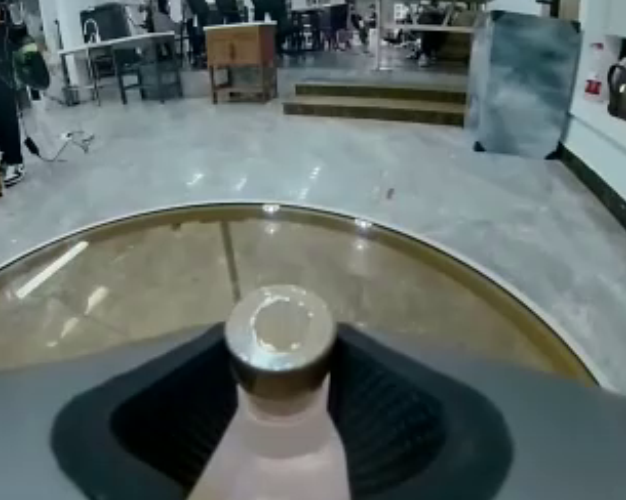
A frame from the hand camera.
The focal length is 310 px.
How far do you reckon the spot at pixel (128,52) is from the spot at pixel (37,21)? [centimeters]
It comes to 268.8 cm.

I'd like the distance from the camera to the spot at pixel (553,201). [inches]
I'd say 47.2 in.

